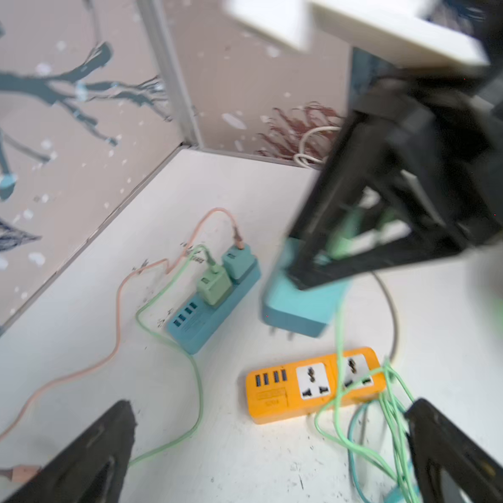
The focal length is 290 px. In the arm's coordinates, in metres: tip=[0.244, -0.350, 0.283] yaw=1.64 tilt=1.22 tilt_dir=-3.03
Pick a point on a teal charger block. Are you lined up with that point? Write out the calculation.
Teal charger block: pixel (299, 304)
Where the gripper would land if lowered vertically: (305, 493)
Gap right in the image ≈ 0.011 m, after correcting for the viewing angle (in raw pixels, the point is left of the landing spot)
Gap up in the image ≈ 0.061 m
Image right, in the arm's axes = (cos(yaw), sin(yaw)) = (cos(1.64), sin(1.64)) = (-0.069, 0.998)
Image up, in the arm's axes = (-sin(yaw), cos(yaw)) = (-0.998, -0.069)
Move = gap right · image right + gap up · image up = 0.011 · (-0.069, 0.998) + 0.061 · (-0.998, -0.069) = (-0.062, 0.007) m
Goal = tip + move = (0.244, -0.350) + (-0.062, 0.007) = (0.182, -0.343) m
Distance to move = √((-0.062)² + 0.007²) = 0.062 m
Lined up (within 0.02 m)? 0.062 ≥ 0.02, so no
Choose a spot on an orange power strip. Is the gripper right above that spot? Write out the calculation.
Orange power strip: pixel (310, 383)
Where the gripper would land if lowered vertically: (305, 493)
Gap right in the image ≈ 0.014 m
Gap up in the image ≈ 0.090 m
Image right, in the arm's axes = (cos(yaw), sin(yaw)) = (cos(1.64), sin(1.64)) = (-0.069, 0.998)
Image up, in the arm's axes = (-sin(yaw), cos(yaw)) = (-0.998, -0.069)
Move = gap right · image right + gap up · image up = 0.014 · (-0.069, 0.998) + 0.090 · (-0.998, -0.069) = (-0.091, 0.008) m
Goal = tip + move = (0.244, -0.350) + (-0.091, 0.008) = (0.153, -0.342) m
Distance to move = √((-0.091)² + 0.008²) = 0.091 m
Lined up (within 0.02 m)? 0.091 ≥ 0.02, so no
